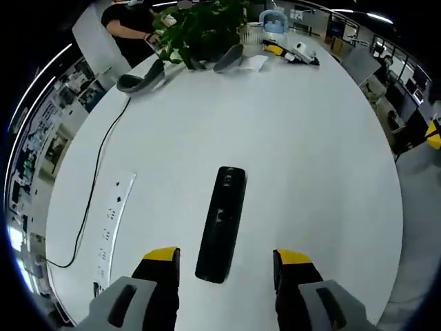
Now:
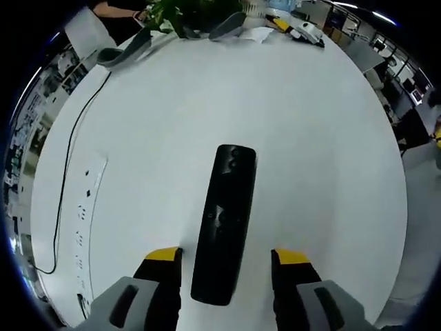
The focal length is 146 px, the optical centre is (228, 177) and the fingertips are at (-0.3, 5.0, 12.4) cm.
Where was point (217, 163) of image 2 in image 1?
[217, 178]
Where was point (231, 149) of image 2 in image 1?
[227, 170]
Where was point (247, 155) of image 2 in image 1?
[238, 172]
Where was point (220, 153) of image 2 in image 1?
[220, 172]
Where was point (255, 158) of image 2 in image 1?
[244, 177]
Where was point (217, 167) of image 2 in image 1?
[217, 181]
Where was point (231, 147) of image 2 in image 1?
[228, 168]
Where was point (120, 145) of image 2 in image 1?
[147, 163]
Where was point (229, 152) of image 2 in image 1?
[226, 171]
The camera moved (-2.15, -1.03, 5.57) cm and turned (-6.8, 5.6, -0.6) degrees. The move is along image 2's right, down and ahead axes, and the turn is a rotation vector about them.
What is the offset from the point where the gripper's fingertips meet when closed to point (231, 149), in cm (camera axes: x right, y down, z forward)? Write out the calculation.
Same point in image 1: (227, 170)
Lens distortion: small
Without the rotation = (227, 170) rotated by (6.8, -5.6, 0.6) degrees = (213, 152)
Parallax in x = 213 - 231 = -18 px
Pixels from centre = 213 - 228 = -15 px
Depth = (focal length * move right - pixels from centre * move ahead) / parallax = (146 * (-2.15) - (-15) * 5.57) / (-18) = (-313.9 - (-83.55)) / (-18) = -230.35 / (-18) = 12.8 cm
Right of the camera = (x - centre x) * depth / focal length = (231 - 228) * 12.8 / 146 = 0.3 cm
Down from the camera = (y - centre y) * depth / focal length = (149 - 177) * 12.8 / 146 = -2.5 cm
From the fingertips = (right, down, depth) - fingertips = (0.3, -2.5, 12.8) - (-0.3, 5.0, 12.4) = (0.6, -7.5, 0.4) cm
If I closed now, would that point be between the fingertips? no
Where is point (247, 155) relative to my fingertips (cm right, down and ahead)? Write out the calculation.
Same point in image 1: (238, 172)
Lens distortion: small
Without the rotation = (238, 172) rotated by (6.8, -5.6, 0.6) degrees = (224, 155)
Parallax in x = 224 - 247 = -23 px
Pixels from centre = 224 - 228 = -4 px
Depth = (focal length * move right - pixels from centre * move ahead) / parallax = (146 * (-2.15) - (-4) * 5.57) / (-23) = (-313.9 - (-22.28)) / (-23) = -291.62 / (-23) = 12.7 cm
Right of the camera = (x - centre x) * depth / focal length = (247 - 228) * 12.7 / 146 = 1.7 cm
Down from the camera = (y - centre y) * depth / focal length = (155 - 177) * 12.7 / 146 = -1.9 cm
From the fingertips = (right, down, depth) - fingertips = (1.7, -1.9, 12.7) - (-0.3, 5.0, 12.4) = (2.0, -6.9, 0.3) cm
If I closed now, would that point be between the fingertips? no
